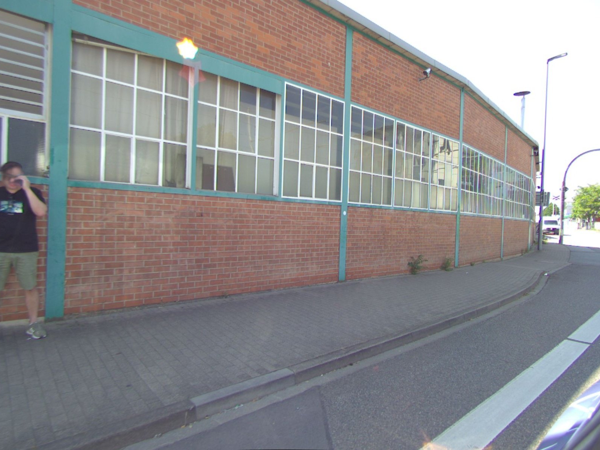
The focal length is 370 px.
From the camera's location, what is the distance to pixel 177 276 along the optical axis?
518 centimetres

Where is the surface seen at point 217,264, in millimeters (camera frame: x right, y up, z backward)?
(-1262, -588, -5630)

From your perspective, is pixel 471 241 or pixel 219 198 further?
pixel 471 241

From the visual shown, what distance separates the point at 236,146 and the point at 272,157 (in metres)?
0.65

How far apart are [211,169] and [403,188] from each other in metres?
6.12

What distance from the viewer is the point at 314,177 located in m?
7.99

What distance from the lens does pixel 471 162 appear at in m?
13.0

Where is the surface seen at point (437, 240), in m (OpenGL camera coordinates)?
(3.64, -0.40, -10.11)

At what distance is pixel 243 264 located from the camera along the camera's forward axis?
5973 mm

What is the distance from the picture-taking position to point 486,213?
1275cm

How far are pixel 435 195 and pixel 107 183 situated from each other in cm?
806

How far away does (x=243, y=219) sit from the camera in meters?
5.96

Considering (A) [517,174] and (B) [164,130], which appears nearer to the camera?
(B) [164,130]

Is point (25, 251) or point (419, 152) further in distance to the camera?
point (419, 152)

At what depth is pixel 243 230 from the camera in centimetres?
596

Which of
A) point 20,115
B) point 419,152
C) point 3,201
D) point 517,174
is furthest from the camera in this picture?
point 517,174

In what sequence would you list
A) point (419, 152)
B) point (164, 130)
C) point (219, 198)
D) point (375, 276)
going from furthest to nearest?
point (419, 152), point (375, 276), point (219, 198), point (164, 130)

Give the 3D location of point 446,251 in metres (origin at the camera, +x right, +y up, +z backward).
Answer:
(4.01, -0.69, -10.45)

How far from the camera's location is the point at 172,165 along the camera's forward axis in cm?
540

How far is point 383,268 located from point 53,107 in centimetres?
681

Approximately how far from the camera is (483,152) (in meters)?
12.4

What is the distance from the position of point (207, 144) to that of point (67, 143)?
2.00 meters

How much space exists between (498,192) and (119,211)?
1433 cm
